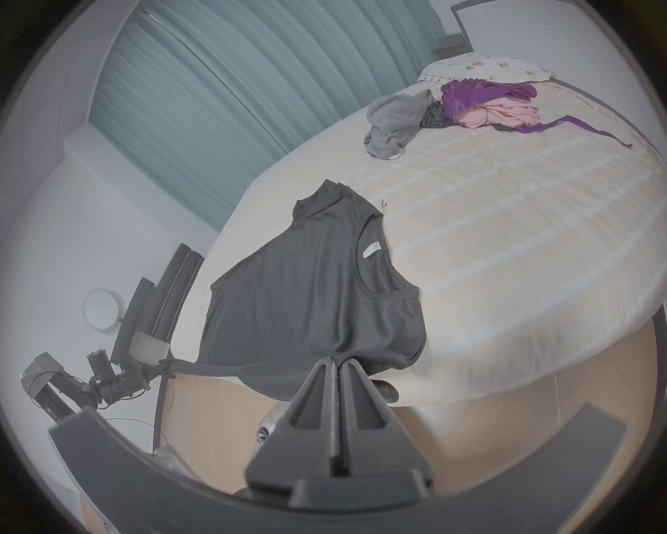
(1) The surface at column 433, row 171 to the surface at column 257, row 205, how far? Measure in m.
Solution: 0.81
(2) distance from camera to the surface at column 186, row 163? Measure in m.
Solution: 1.53
(3) When you look at this picture and think about how far things are from the camera, which would you say is nearer, the surface at column 257, row 205 or the surface at column 334, row 117?
Solution: surface at column 257, row 205
(4) Is the surface at column 363, row 153 nearer than 1 m to the camera or not?
Solution: Yes
(5) i need the depth for the surface at column 220, row 212
Measure in m.
Solution: 2.17
(6) is the surface at column 277, row 142 closer than 2.4 m to the camera
Solution: Yes
(7) How far from the surface at column 334, row 117 is the surface at column 363, row 153? Measure in m.
Solution: 1.15
(8) Estimate depth: the surface at column 433, row 171. Measure in m.
Solution: 0.31
